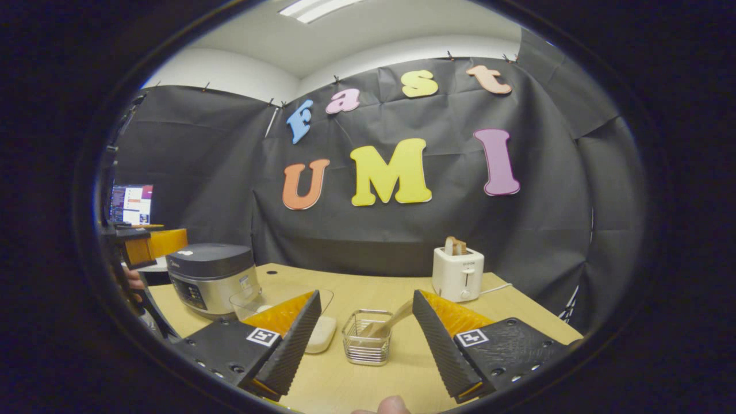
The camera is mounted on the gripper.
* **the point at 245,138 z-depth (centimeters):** 108.3
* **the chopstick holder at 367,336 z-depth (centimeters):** 25.7
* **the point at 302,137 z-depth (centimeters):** 103.3
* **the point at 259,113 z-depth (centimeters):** 113.9
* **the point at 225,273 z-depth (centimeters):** 30.6
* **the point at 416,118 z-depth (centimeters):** 69.7
